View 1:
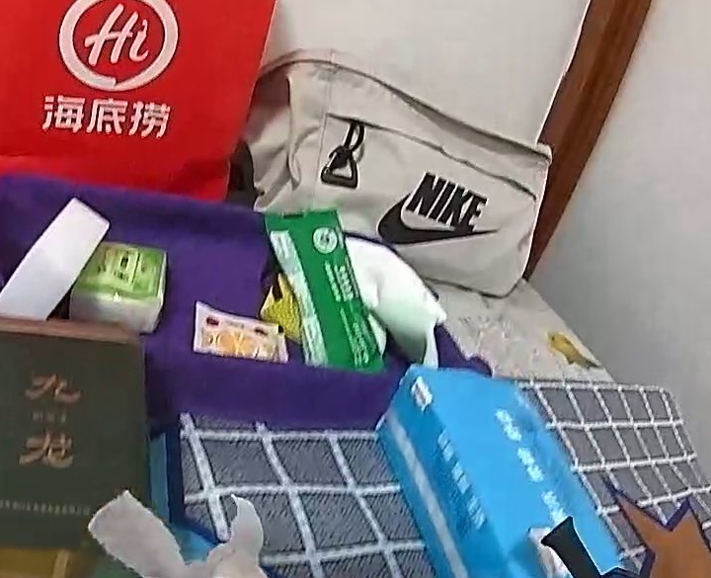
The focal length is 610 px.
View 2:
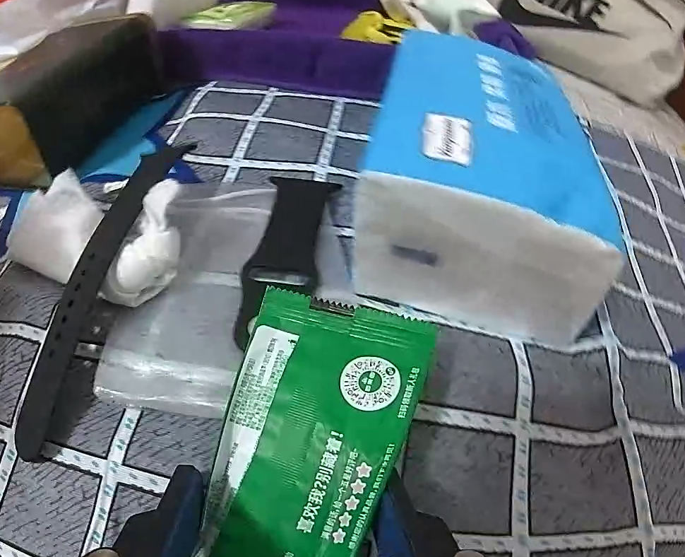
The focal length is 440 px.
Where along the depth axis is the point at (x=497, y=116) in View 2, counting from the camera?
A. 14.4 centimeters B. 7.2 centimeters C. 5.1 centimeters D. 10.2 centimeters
A.

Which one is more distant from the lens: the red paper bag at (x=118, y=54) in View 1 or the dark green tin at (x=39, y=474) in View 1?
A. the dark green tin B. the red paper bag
B.

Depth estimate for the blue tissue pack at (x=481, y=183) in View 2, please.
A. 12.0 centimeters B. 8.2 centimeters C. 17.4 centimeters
A.

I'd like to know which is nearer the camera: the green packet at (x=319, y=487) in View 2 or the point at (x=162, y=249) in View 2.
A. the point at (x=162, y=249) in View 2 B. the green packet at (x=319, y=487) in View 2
B.

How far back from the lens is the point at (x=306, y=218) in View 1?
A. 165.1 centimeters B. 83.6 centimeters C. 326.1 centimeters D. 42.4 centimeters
D.

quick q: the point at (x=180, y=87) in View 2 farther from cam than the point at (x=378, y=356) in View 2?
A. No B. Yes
B.

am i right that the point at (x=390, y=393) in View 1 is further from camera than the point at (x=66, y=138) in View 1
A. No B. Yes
A.

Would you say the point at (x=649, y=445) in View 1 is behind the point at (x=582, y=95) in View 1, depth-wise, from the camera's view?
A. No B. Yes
A.

